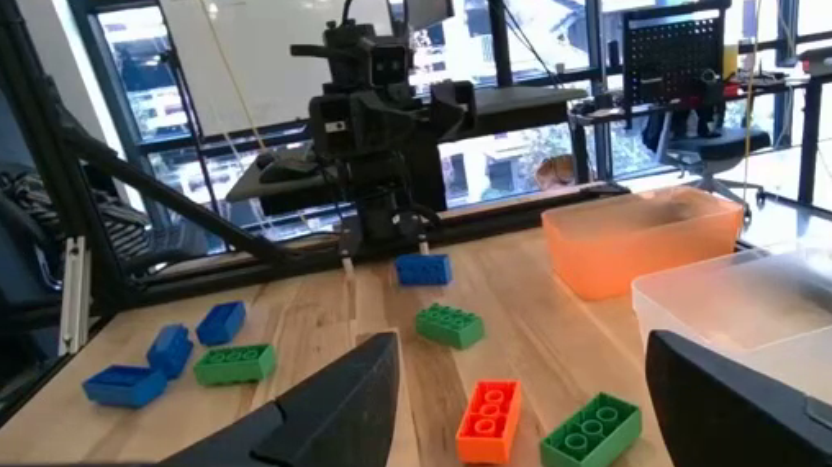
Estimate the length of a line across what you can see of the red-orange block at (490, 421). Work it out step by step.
Real size ≈ 3.5 cm
Endpoints: (464, 415), (515, 427)
Apparent size = sqrt((515 - 464)^2 + (427 - 415)^2) = 52 px
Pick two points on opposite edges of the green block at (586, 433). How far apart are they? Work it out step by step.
Real size ≈ 3.6 cm
Endpoints: (570, 417), (613, 460)
Apparent size = sqrt((613 - 570)^2 + (460 - 417)^2) = 61 px
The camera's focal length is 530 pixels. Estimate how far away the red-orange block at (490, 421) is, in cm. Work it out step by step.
Depth = focal length * real size / apparent size = 530 * 3.5 / 52 = 35.7 cm
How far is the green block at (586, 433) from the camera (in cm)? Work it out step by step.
Depth = focal length * real size / apparent size = 530 * 3.6 / 61 = 31.3 cm
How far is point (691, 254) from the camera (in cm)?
54.0
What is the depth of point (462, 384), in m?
0.434
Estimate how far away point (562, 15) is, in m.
3.057
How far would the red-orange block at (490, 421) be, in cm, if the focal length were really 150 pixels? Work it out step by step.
Depth = focal length * real size / apparent size = 150 * 3.5 / 52 = 10.1 cm
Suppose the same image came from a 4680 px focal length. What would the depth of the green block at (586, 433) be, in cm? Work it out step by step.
Depth = focal length * real size / apparent size = 4680 * 3.6 / 61 = 276.2 cm
